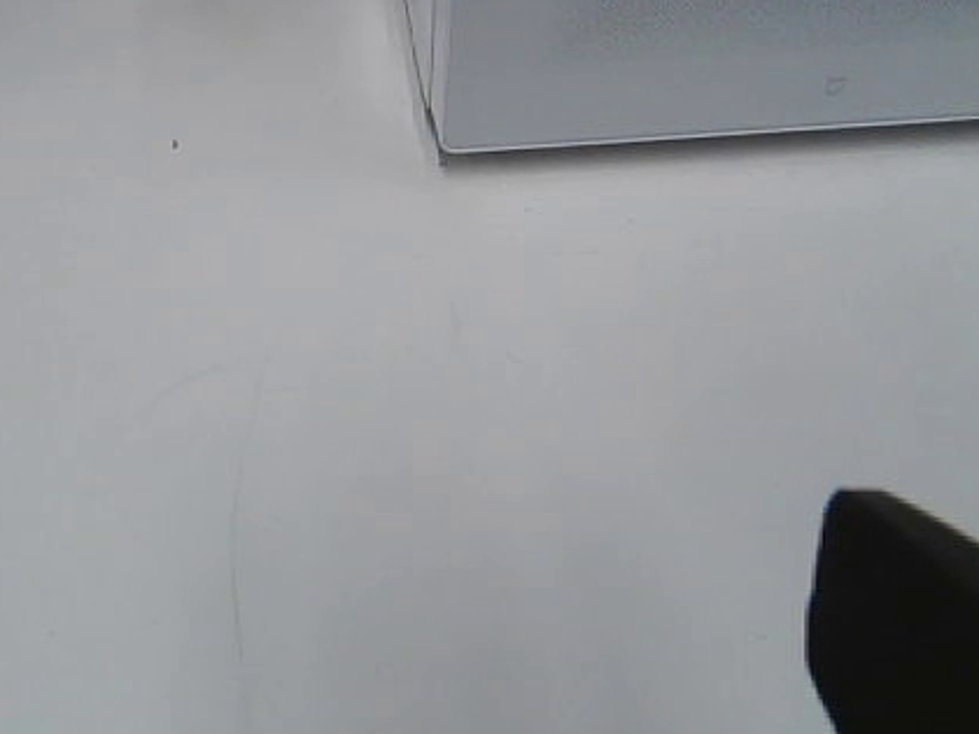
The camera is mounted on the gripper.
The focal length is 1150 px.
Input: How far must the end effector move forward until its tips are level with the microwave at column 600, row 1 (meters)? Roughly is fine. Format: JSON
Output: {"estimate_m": 0.39}
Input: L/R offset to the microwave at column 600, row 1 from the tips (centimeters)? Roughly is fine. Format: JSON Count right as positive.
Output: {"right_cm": 10}
